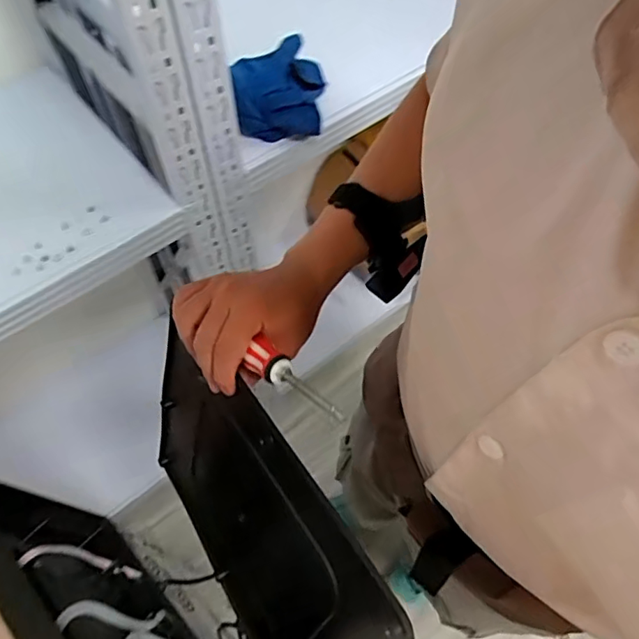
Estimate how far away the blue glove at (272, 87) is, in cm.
77.3
